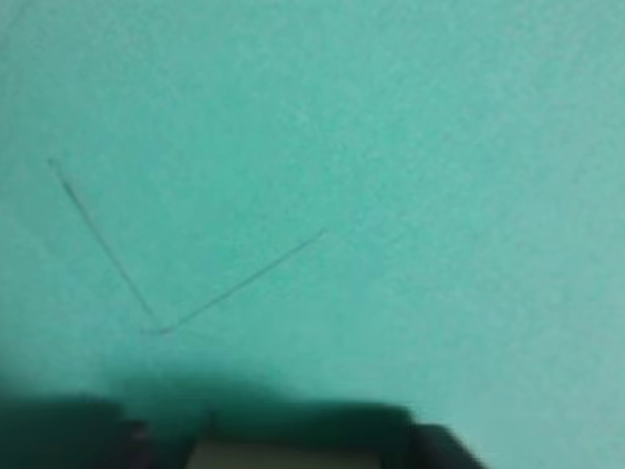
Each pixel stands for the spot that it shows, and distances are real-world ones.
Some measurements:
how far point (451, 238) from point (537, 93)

Roughly 2.7 cm

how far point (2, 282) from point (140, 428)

Roughly 3.7 cm

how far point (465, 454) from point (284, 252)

Roughly 4.3 cm

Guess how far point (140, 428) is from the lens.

Roughly 11.2 cm

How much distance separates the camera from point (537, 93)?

Roughly 12.6 cm

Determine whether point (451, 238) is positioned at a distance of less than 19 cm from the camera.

Yes

